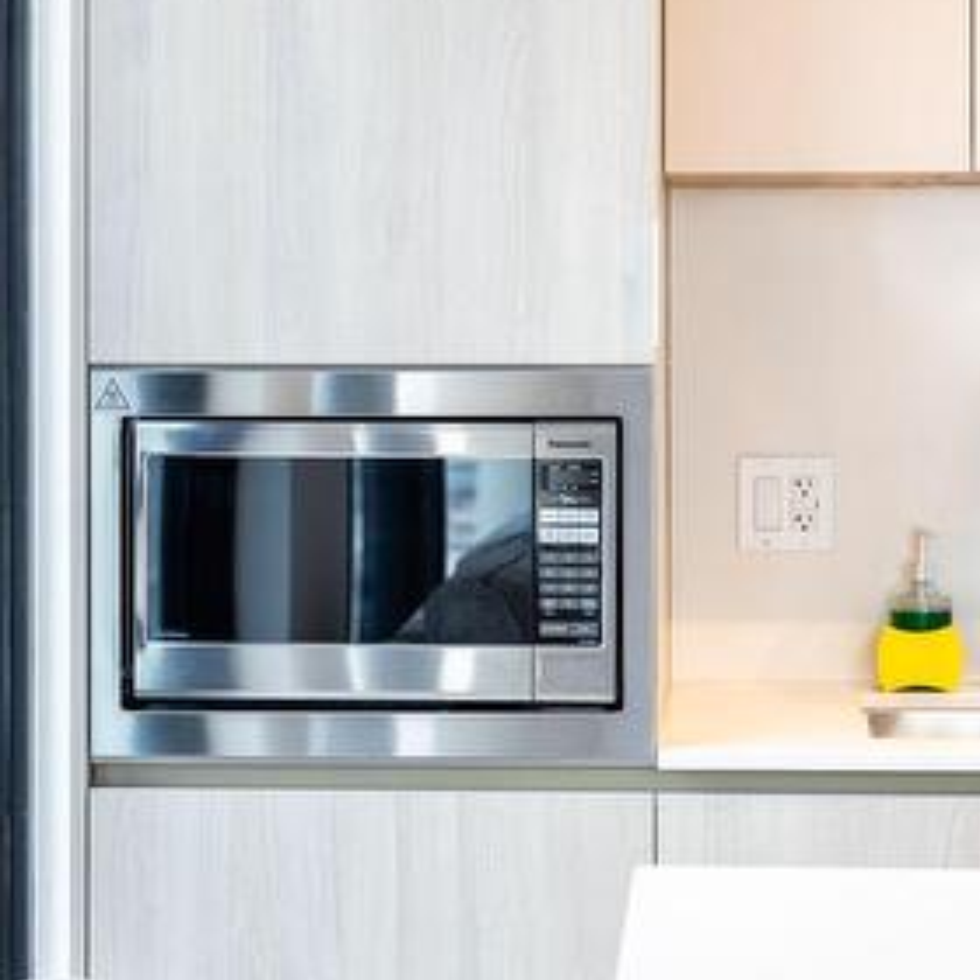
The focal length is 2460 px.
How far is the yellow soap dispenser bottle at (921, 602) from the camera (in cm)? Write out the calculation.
Endpoints: (919, 527), (918, 693)
Real span ~ 21.9 cm
Span in the image = sqrt((919 - 918)**2 + (693 - 527)**2) = 166 px
Depth = focal length * real span / span in the image = 2460 * 21.9 / 166 = 324.5 cm
